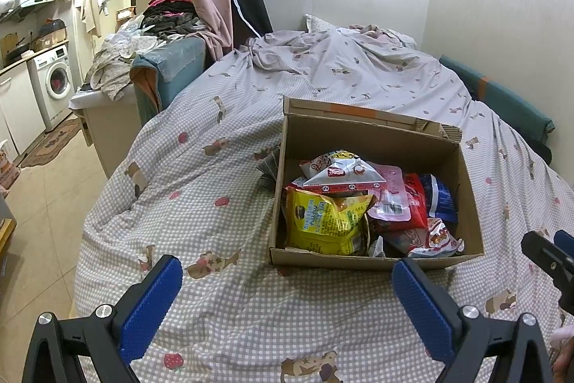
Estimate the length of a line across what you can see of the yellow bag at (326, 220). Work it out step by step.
True size ~ 6.1 cm
Opposite edges: (323, 254), (329, 197)
Apparent size = sqrt((329 - 323)**2 + (254 - 197)**2) = 57 px
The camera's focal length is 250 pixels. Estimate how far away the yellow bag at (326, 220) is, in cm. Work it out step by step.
Distance = focal length * true size / apparent size = 250 * 6.1 / 57 = 26.8 cm
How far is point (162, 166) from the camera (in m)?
0.420
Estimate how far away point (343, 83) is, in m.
0.911
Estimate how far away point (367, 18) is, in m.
1.358
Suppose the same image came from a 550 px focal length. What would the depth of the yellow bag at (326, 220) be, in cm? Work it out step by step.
Distance = focal length * true size / apparent size = 550 * 6.1 / 57 = 58.9 cm
